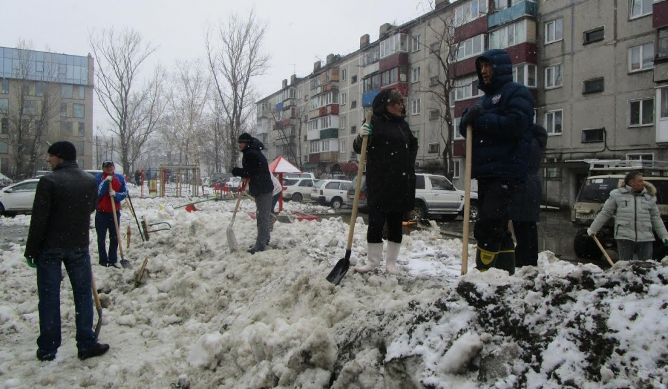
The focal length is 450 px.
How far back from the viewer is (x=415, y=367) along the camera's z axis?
86.4 inches

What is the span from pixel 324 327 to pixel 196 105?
3729 centimetres

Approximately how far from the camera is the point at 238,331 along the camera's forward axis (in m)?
3.56

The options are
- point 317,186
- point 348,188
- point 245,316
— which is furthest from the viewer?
point 317,186

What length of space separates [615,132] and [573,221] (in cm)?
1507

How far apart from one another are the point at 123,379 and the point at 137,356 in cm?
43

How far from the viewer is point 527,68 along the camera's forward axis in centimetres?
2577

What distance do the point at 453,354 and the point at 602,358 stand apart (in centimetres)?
61

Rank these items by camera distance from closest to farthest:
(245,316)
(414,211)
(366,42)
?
1. (245,316)
2. (414,211)
3. (366,42)

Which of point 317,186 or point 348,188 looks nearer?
point 348,188

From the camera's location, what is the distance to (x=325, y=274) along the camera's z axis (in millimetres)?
4168

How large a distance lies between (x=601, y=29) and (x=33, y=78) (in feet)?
169

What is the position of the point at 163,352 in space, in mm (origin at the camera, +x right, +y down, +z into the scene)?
(-1419, 1310, 3742)

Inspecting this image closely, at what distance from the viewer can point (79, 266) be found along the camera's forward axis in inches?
157

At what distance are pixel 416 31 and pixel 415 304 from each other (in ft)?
115

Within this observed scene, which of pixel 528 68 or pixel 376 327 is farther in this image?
pixel 528 68

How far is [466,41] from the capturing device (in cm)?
2909

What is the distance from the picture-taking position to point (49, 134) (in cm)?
5331

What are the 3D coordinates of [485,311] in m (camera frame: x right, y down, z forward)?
(0.79, 0.61, 2.34)

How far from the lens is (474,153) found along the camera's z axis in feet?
12.3

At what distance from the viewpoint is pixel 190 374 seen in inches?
128

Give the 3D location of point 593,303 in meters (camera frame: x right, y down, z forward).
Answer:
(1.23, 0.51, 2.12)

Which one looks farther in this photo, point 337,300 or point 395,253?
point 395,253
